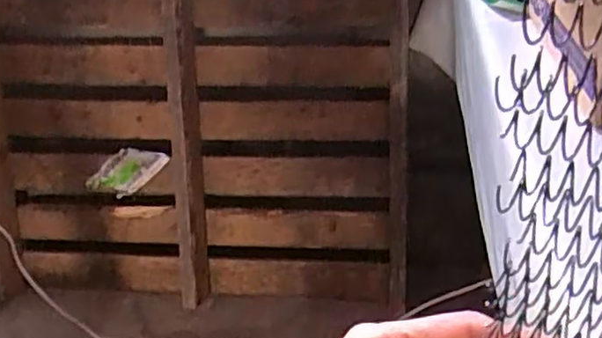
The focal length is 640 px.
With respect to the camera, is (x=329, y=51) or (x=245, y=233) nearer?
(x=329, y=51)

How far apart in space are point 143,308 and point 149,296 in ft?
0.102

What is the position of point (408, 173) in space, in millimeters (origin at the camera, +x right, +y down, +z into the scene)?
(240, 11, 1402)

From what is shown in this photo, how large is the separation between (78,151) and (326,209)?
58.2cm

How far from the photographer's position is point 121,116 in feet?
4.799

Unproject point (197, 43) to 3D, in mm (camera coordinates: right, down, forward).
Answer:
(-222, -271, 1383)

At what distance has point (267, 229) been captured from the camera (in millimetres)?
1488

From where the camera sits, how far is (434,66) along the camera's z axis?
1.299 m

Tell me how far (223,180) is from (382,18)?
519mm

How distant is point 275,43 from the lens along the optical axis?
4.498 ft

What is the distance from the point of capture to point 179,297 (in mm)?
1531

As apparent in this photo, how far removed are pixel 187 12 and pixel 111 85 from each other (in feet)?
0.813

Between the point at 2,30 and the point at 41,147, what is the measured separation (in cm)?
27.3

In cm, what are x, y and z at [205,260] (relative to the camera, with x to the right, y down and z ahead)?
(-21.8, 20.9, 150.8)

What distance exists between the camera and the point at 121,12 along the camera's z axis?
4.582 ft

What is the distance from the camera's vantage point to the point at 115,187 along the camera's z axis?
151.4 cm

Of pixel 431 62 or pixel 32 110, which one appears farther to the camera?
pixel 32 110

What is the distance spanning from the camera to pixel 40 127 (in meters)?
1.506

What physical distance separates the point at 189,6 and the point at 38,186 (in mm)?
564

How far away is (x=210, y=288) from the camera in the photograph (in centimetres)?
150.5
